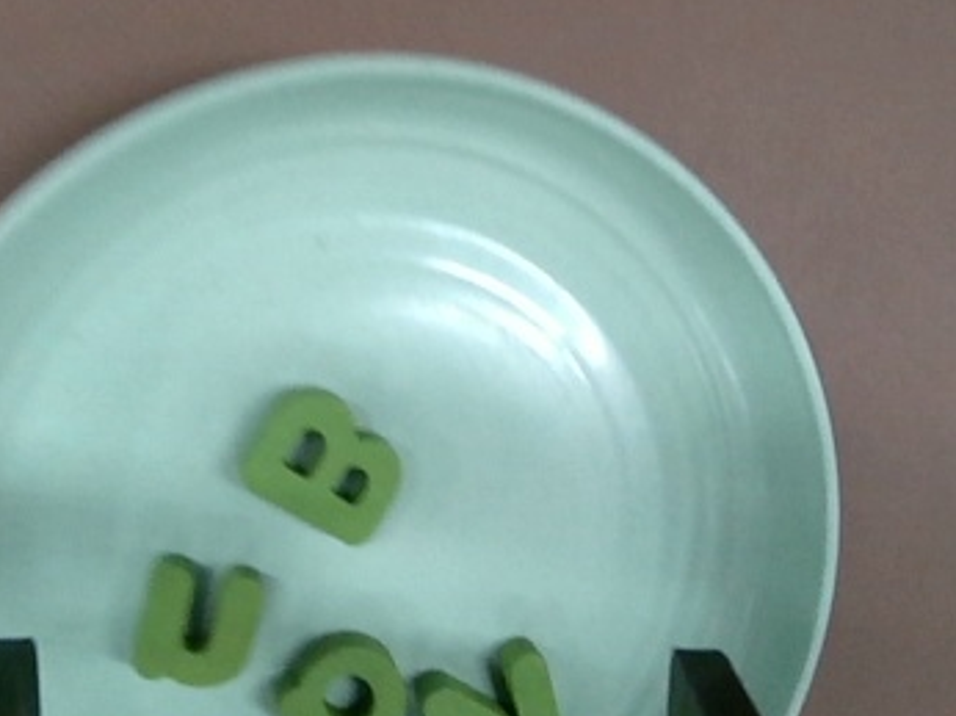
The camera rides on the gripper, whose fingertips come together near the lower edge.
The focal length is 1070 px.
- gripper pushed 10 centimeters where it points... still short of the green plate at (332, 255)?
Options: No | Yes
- No
